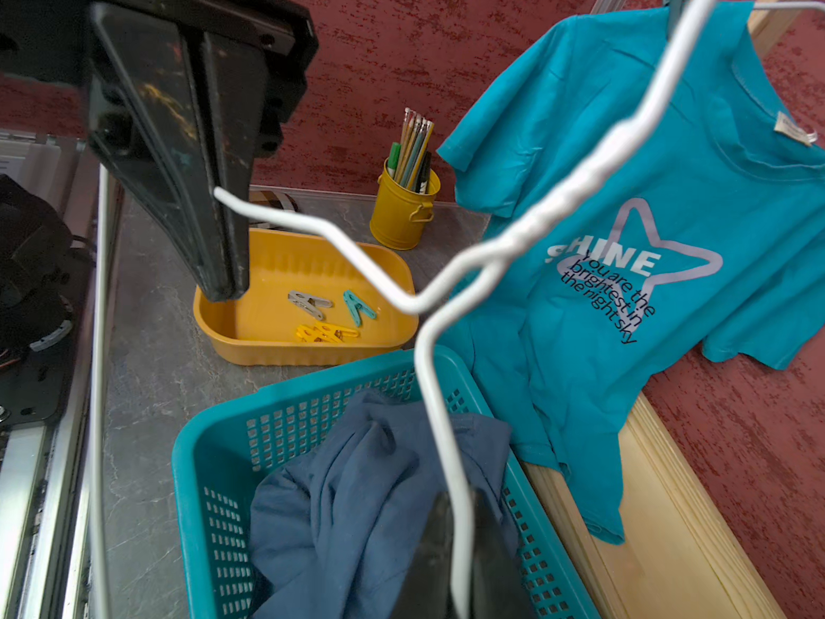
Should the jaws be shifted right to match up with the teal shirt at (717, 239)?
Yes.
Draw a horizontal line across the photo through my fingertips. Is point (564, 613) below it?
Yes.
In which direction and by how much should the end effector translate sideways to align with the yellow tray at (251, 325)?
25.5cm left.
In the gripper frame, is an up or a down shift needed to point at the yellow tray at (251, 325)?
Down.
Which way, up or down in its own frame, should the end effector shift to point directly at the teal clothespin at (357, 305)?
Down.
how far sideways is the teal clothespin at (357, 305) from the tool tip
14.4cm left.
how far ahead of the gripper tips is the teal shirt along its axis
32.3cm.
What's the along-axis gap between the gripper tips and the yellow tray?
32.3cm.
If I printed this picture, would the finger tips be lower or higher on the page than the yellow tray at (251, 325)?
Lower.
